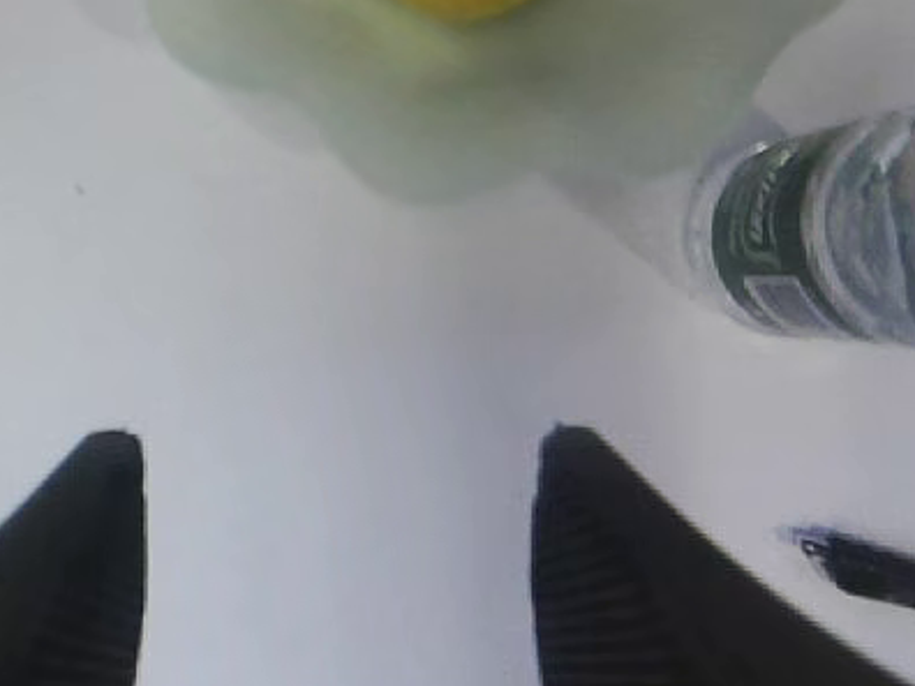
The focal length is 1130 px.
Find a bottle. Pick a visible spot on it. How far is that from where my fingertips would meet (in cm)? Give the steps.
Where the fingertips would meet: at (340, 511), depth ≈ 12.0 cm
Bottle: at (906, 225), depth ≈ 24.0 cm
Forward = object depth - fingertip depth = 24.0 - 12.0 = 12.0 cm
Right of the fingertips ≈ 12.1 cm
Down from the fingertips ≈ -2.9 cm
Distance = sqrt(forward^2 + right^2 + down^2) = sqrt(12.0^2 + 12.1^2 + (-2.9)^2) = 17.3 cm
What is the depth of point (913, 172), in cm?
23.9
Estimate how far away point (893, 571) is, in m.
0.348
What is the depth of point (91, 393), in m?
0.344
